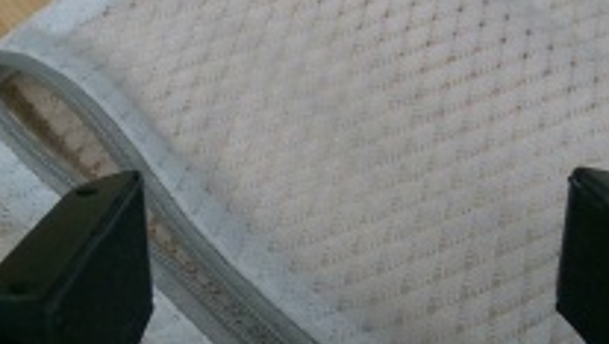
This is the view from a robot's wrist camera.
1. Taking depth into account, what's the distance between the grey zipper at [219, 286] and the surface at [60, 4], in centimetres? Round it.
~9 cm
2. I'm checking: the surface at [113, 260] further than 5 cm from the camera? (Y/N)
Y
3. Depth estimate for the surface at [245, 274], please. Measure in centimetres. Round it.
14 cm, roughly.
4. From the surface at [301, 254], how far is the surface at [113, 260], in centimetres? Round it.
Straight line: 7 cm.
5. How much deeper does the surface at [60, 4] sit in the image than the surface at [301, 254], in centimetres? Round it.
Roughly 3 cm.
6. Please report the distance between the lens and the grey zipper at [219, 286]. Measure in centimetres. Round it.
About 14 cm.
7. is the surface at [539, 313] further away than 6 cm from cam
(Y/N)
Y
8. Now determine: the surface at [116, 19] or the surface at [333, 292], which is farther from the camera?
The surface at [116, 19] sits farther back.
